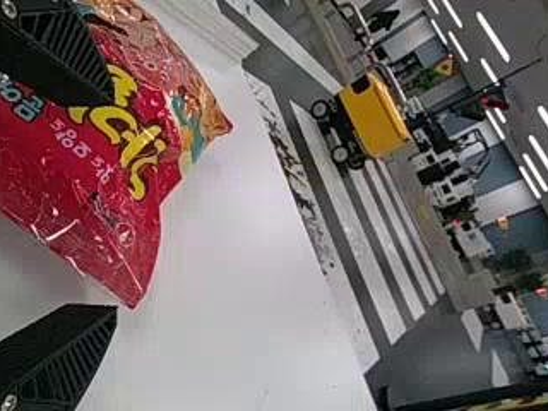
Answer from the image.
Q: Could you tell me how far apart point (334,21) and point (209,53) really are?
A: 856 cm
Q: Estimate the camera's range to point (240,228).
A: 41 cm
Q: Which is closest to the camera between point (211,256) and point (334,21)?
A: Point (211,256)
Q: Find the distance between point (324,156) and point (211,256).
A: 329 cm
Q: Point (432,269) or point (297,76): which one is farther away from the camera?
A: Point (432,269)
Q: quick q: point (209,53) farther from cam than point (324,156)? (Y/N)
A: N
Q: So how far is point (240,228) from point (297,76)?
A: 391 cm
